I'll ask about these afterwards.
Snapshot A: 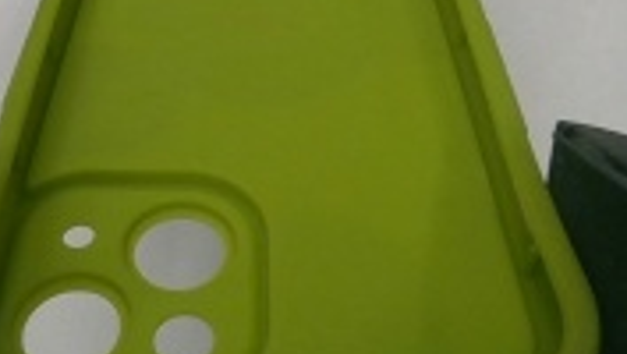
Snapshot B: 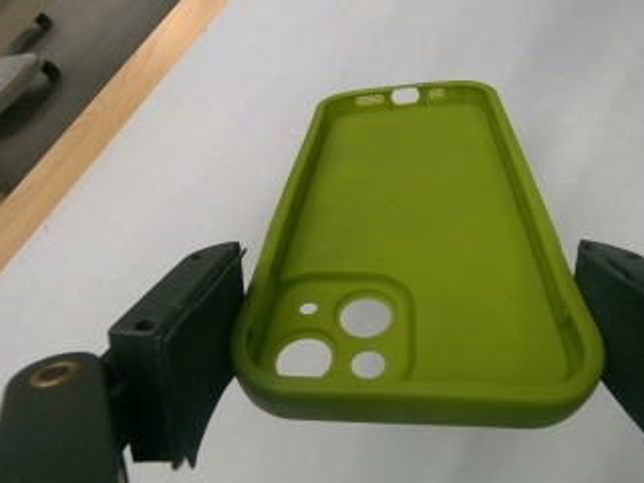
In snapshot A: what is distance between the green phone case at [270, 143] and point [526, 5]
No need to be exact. The distance is about 15 cm.
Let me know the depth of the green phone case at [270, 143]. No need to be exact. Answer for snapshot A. Somewhere near 11 cm.
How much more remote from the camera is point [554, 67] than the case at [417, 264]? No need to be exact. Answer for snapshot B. 15 cm farther.
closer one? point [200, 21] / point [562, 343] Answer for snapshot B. The closer one is point [562, 343].
